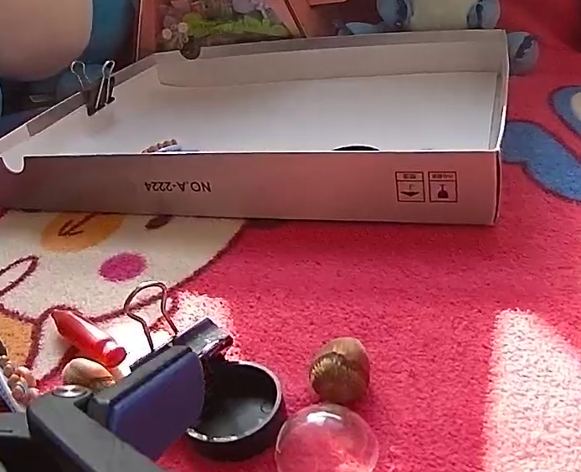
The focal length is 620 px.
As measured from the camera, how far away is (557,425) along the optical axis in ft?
0.53

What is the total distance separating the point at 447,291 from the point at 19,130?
0.980ft

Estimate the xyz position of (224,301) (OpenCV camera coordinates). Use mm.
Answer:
(-27, 26, 248)

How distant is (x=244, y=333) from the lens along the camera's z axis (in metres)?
0.23

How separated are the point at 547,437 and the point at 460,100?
28.0 centimetres

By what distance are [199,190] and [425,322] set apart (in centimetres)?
13.4

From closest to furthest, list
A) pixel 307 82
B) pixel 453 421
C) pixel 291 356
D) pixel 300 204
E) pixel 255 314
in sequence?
pixel 453 421 → pixel 291 356 → pixel 255 314 → pixel 300 204 → pixel 307 82

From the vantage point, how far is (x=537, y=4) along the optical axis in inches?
19.25

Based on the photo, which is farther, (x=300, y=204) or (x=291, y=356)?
(x=300, y=204)

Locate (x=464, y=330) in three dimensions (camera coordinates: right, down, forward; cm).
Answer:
(5.9, 3.3, 20.8)

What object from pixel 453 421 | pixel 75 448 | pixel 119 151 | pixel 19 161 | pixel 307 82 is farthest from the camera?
pixel 307 82

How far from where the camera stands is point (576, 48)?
482mm

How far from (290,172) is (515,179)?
0.366 ft

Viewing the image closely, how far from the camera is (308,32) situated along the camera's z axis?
1.608 feet

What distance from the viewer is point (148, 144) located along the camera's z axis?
0.41 meters

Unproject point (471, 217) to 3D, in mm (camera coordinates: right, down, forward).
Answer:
(77, -8, 259)

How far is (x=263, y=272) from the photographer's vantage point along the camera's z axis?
0.26m

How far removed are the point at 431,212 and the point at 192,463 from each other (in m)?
0.15

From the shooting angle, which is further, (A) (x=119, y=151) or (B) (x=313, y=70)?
(B) (x=313, y=70)

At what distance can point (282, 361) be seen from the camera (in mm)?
213

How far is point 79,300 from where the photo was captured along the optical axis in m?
0.26

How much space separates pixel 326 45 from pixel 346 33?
19mm

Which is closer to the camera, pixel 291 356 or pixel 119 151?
pixel 291 356
